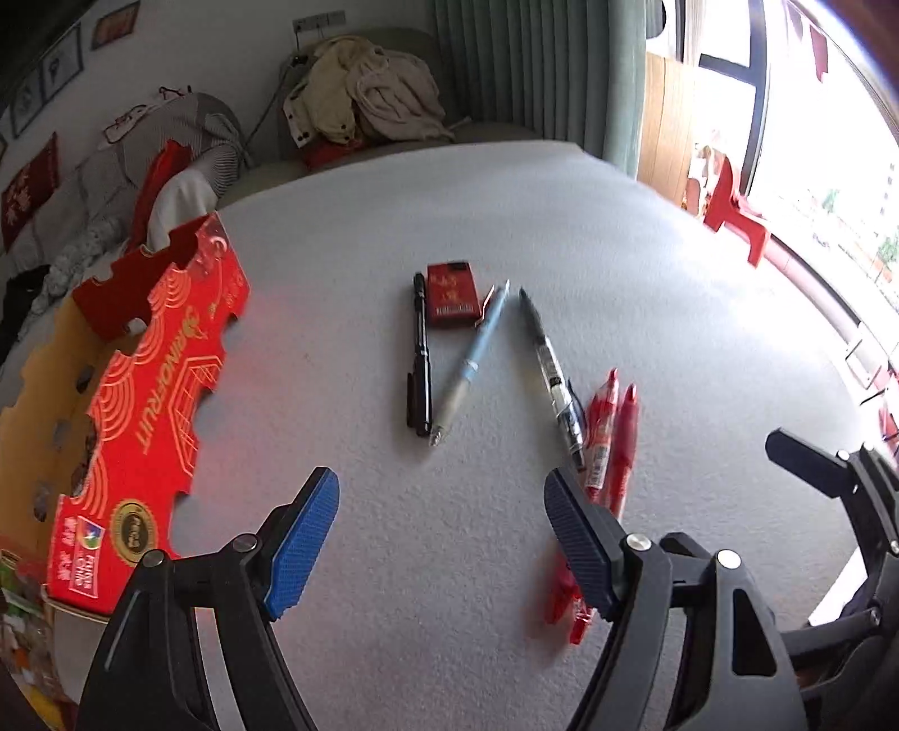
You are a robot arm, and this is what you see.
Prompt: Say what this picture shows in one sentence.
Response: A gripper with two blue-padded fingers is held over a pale table with several pens, a small red box and a red fruit carton, in a room with a sofa and a bright window.

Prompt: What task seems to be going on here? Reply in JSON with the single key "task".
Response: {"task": "picking up or sorting pens on a table"}

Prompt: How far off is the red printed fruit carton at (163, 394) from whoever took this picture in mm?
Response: About 151 millimeters.

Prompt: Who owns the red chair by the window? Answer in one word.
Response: Unknown

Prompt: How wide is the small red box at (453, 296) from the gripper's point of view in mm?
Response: About 34 millimeters.

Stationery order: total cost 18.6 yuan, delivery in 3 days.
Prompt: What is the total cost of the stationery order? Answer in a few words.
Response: 18.6 yuan

